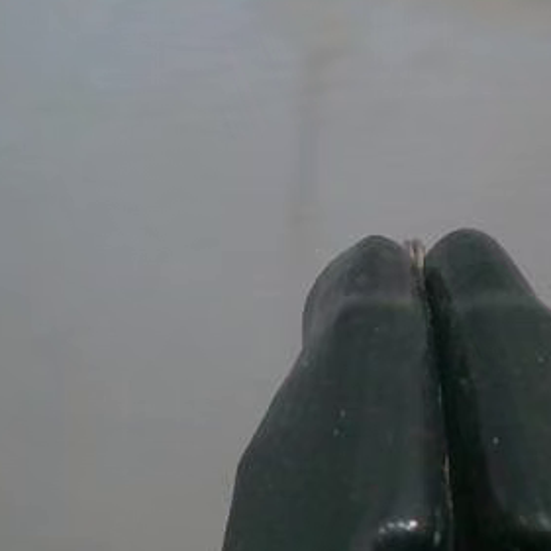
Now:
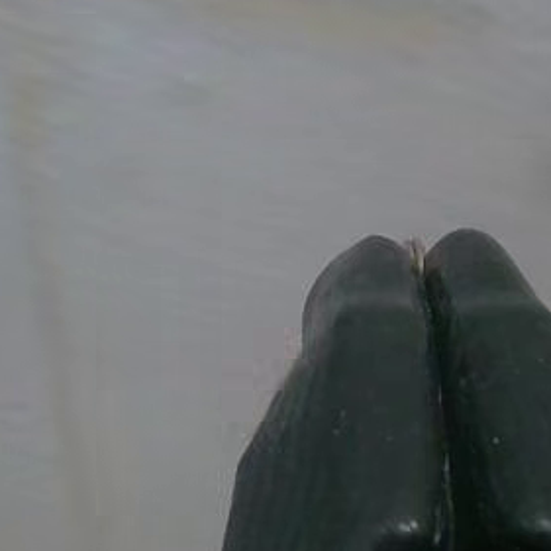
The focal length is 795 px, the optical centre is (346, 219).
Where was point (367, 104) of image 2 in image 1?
[374, 11]
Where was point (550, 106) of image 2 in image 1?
out of view
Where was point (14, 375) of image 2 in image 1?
[137, 247]
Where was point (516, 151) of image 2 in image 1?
[472, 33]
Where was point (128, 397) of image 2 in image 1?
[220, 253]
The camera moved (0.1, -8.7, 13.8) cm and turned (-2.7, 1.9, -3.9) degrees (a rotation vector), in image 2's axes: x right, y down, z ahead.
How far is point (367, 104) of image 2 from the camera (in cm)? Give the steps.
In image 1: (374, 11)
Lens distortion: small
Corrected for the turn = (374, 11) rotated by (2.7, -1.9, 3.9) degrees = (363, -28)
Shift in y = -28 − 104 = -132 px
Pixels from centre = -28 − 219 = -247 px
Depth = (focal length × move down − pixels from centre × move ahead) / shift = (795 × (-8.7) − (-247) × 13.8) / (-132) = (-6916.5 − (-3408.6)) / (-132) = -3507.9 / (-132) = 26.6 cm
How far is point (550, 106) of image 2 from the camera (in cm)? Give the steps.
In image 1: out of view, so can't triangulate
Depth ≈ 25.0 cm
